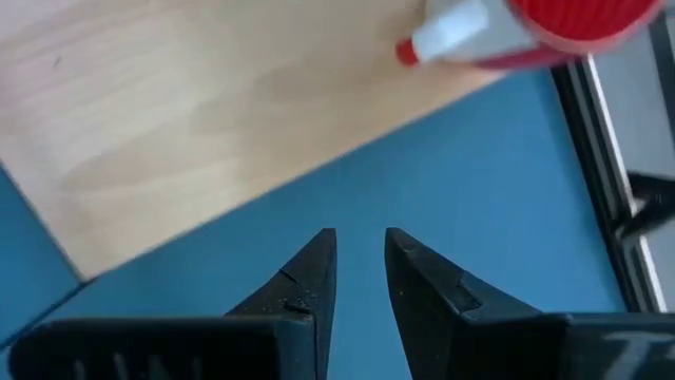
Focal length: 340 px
> In the approach direction, what's the distance between the fingertips and the red mug at pixel (575, 19)?
a. 3.8 centimeters
b. 0.9 centimeters
c. 8.0 centimeters
d. 1.8 centimeters
c
> What left-right shift would put the TCP in line with the red mug at pixel (575, 19)?
a. 10.1 centimeters to the left
b. 10.1 centimeters to the right
b
